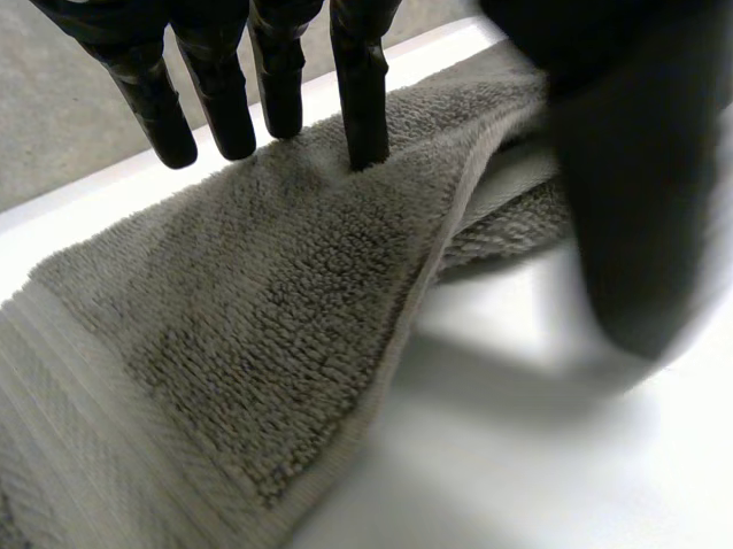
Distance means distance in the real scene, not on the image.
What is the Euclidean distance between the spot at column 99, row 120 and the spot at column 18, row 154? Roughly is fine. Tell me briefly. 10 centimetres
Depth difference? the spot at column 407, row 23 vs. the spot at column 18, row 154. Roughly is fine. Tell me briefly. 33 centimetres.
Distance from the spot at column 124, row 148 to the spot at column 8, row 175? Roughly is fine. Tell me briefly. Straight line: 13 centimetres.
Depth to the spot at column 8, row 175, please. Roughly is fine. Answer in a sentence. The depth is 54 centimetres.
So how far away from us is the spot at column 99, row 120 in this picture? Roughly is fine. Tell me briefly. Around 58 centimetres.
